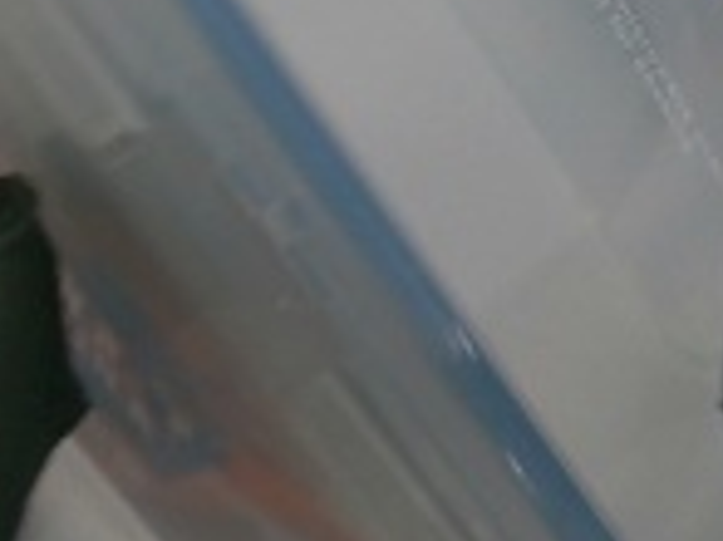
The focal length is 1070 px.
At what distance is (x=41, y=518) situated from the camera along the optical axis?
0.128m

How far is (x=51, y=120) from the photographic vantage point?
0.085 meters

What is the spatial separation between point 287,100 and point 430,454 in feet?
0.100

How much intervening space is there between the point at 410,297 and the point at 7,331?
31mm

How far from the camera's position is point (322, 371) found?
0.086m

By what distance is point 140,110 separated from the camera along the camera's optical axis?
79mm

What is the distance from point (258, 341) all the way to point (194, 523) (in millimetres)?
46

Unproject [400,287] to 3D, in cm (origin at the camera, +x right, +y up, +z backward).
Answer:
(0.3, -0.1, -8.2)

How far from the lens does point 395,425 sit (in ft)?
0.282

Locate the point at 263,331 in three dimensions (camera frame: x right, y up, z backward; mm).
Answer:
(-8, -5, -86)

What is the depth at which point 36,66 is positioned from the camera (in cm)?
8.2

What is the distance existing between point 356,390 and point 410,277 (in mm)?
10

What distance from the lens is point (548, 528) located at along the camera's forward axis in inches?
3.40

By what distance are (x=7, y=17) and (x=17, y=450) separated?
34 millimetres

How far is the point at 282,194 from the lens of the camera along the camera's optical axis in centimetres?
8.0

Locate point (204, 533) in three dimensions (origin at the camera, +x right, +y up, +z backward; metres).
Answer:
(-0.019, -0.031, -0.125)

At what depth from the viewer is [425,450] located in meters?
0.086
